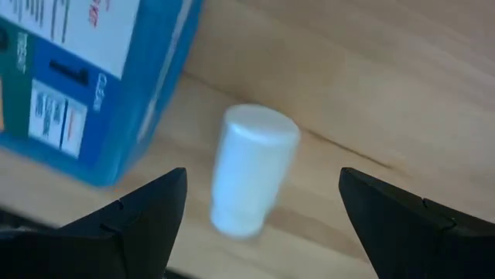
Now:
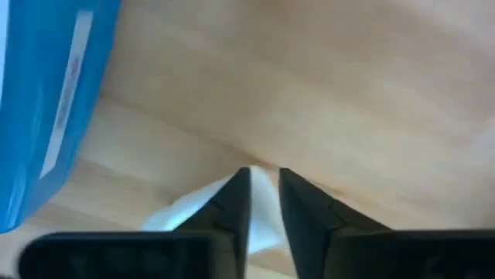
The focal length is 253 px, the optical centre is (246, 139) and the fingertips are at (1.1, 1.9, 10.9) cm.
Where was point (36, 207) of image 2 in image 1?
[128, 168]
